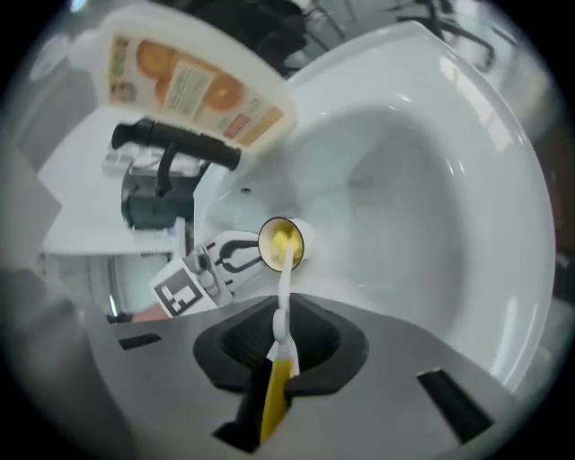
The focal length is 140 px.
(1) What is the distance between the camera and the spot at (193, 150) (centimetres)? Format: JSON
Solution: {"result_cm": 17.1}
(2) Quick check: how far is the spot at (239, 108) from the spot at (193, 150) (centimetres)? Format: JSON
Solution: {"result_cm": 12.3}
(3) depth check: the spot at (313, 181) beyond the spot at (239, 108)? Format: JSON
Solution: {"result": true}
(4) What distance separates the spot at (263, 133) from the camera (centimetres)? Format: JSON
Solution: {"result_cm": 14.1}
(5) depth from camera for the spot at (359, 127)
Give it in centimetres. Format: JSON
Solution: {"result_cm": 10.4}
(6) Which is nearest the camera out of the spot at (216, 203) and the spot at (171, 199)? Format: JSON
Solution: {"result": "spot at (216, 203)"}
